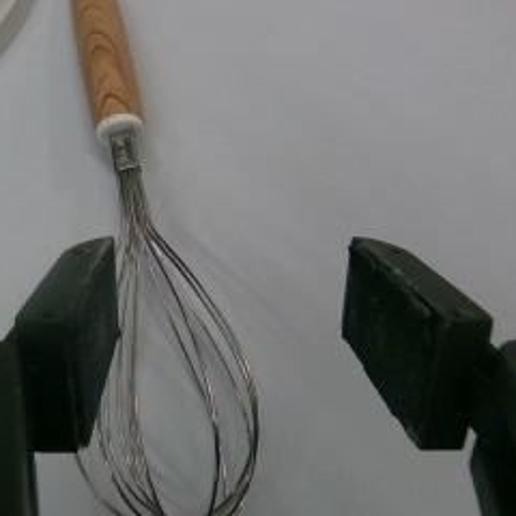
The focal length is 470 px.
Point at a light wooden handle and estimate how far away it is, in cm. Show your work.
Location: (106, 61)
Opposite edges: (81, 66), (130, 56)
Span in the image = √((130 − 81)² + (66 − 56)²) = 50 px
Physical span ≈ 2.2 cm
Depth = focal length × physical span / span in the image = 470 × 2.2 / 50 = 20.7 cm
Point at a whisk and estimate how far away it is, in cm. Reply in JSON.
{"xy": [158, 280], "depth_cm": 18.6}
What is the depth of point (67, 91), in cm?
22.0
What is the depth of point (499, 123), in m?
0.213
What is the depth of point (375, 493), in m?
0.159
